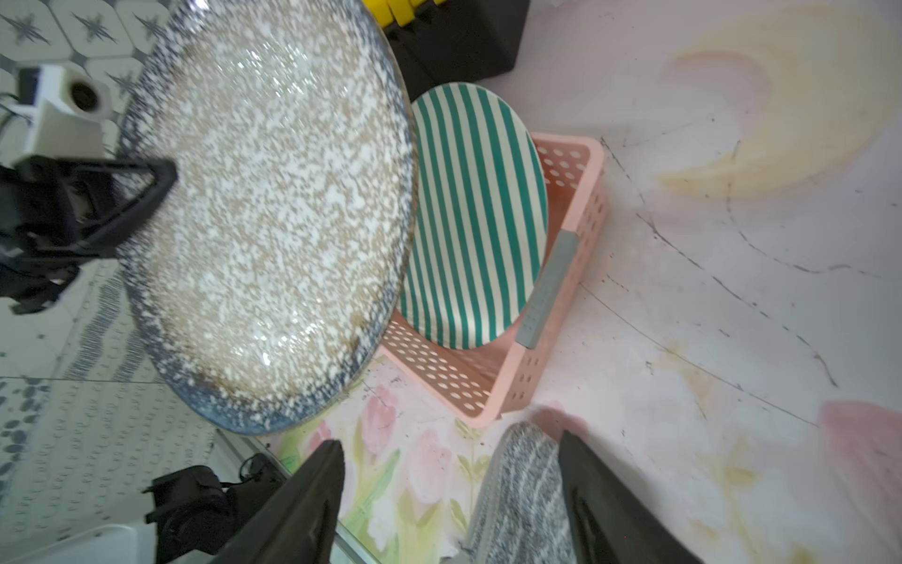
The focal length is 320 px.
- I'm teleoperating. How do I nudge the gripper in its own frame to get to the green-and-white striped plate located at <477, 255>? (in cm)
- 2.8 cm right; 3.5 cm down; 22.4 cm forward
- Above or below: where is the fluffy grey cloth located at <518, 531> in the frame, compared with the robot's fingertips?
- Below
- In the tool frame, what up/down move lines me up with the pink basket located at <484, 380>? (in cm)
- 13.8 cm down
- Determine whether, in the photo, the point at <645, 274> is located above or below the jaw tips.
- Above
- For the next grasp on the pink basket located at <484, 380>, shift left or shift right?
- Right
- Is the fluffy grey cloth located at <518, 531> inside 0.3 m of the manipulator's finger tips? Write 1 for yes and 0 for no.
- 1
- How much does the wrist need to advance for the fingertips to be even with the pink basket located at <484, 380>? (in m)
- 0.173 m
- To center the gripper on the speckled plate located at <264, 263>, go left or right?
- Left
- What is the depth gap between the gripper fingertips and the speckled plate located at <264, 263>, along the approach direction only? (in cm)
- 12.1 cm
